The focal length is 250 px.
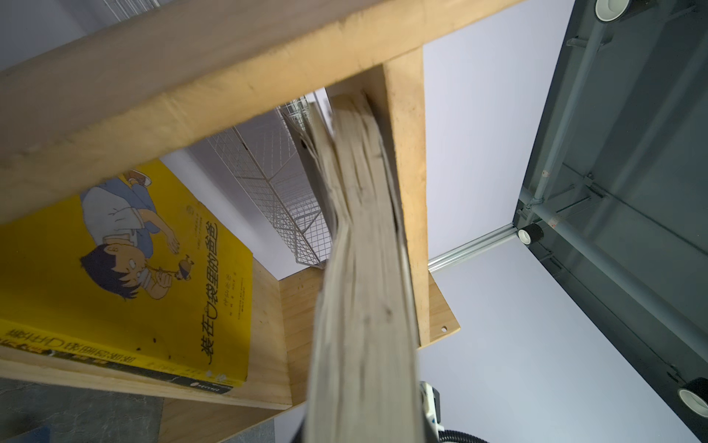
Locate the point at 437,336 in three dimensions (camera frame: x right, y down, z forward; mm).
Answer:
(116, 162, 365)

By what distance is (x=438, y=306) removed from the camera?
38.8cm

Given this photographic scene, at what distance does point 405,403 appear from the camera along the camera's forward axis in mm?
60

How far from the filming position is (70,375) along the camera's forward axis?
14.0 centimetres

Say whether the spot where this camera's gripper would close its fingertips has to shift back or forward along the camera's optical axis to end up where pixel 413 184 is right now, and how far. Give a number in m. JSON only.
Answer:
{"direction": "forward", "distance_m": 0.031}

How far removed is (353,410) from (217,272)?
0.228 m

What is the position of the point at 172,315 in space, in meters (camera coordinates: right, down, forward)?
(-0.135, 0.066, 0.181)

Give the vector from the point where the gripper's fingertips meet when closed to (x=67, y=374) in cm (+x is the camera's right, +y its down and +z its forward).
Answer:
(-16.1, 3.1, 4.5)

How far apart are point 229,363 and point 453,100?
561 mm

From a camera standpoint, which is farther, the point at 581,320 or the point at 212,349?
the point at 581,320

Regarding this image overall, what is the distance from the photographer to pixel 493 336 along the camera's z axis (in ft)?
2.448

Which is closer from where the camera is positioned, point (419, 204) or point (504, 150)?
point (419, 204)

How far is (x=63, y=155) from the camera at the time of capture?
2.72 inches

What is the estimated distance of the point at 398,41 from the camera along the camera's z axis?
7.7cm

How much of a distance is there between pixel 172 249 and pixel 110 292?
57 millimetres

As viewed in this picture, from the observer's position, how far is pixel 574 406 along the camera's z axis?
24.35 inches

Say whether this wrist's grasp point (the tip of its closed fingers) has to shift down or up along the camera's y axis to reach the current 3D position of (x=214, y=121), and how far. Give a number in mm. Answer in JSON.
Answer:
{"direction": "up", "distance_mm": 78}

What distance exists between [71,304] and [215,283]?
11.1 cm

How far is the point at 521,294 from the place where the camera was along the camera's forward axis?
0.791 m

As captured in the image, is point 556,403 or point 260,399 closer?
point 260,399

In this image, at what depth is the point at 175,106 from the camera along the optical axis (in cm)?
7.0

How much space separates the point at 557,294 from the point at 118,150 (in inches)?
39.57

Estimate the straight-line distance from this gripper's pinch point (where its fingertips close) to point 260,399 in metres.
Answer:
0.273

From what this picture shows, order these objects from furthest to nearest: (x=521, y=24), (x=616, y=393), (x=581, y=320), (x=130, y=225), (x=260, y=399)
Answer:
1. (x=581, y=320)
2. (x=616, y=393)
3. (x=521, y=24)
4. (x=260, y=399)
5. (x=130, y=225)

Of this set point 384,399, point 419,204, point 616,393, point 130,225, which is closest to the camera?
point 384,399

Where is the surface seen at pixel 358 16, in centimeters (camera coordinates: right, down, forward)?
(0.0, -5.3, 7.0)

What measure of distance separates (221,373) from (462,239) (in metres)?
0.833
